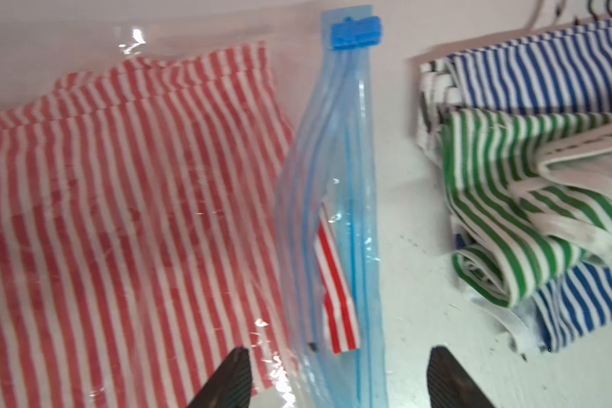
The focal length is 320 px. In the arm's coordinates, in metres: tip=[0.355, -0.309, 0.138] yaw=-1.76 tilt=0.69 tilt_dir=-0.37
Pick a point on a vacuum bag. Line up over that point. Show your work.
Vacuum bag: at (198, 31)
Going straight down, the gripper lands at: (310, 311)
Gap right in the image ≈ -0.084 m
Gap up in the image ≈ 0.182 m
Image right, in the arm's axes = (cos(yaw), sin(yaw)) = (cos(-1.76), sin(-1.76)) = (-0.188, -0.982)
Image up, in the arm's axes = (-sin(yaw), cos(yaw)) = (0.982, -0.188)
Move = gap right × image right + gap up × image up = -0.084 × (-0.188, -0.982) + 0.182 × (0.982, -0.188) = (0.195, 0.048) m
New position = tip + move = (0.355, -0.309) + (0.195, 0.048) = (0.550, -0.261) m
Length of the move = √(0.195² + 0.048²) = 0.201 m
Already lined up (within 0.02 m)? 0.201 ≥ 0.02, so no
